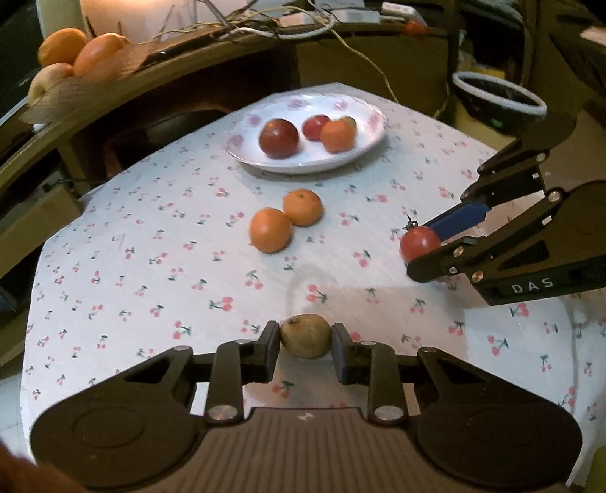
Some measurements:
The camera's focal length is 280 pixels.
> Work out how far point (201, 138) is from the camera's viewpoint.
That's 36.1 centimeters.
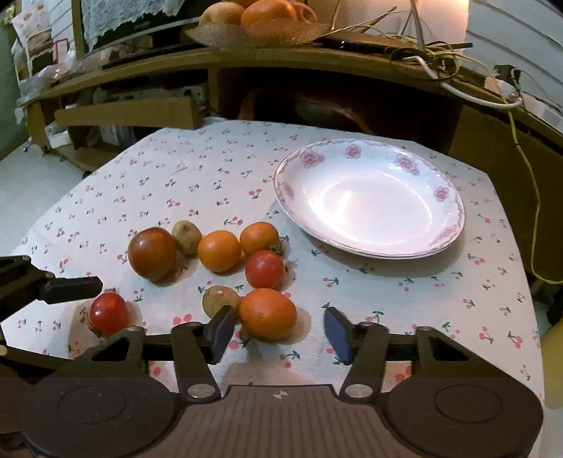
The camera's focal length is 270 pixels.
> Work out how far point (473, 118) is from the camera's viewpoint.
That's 28.8 centimeters.
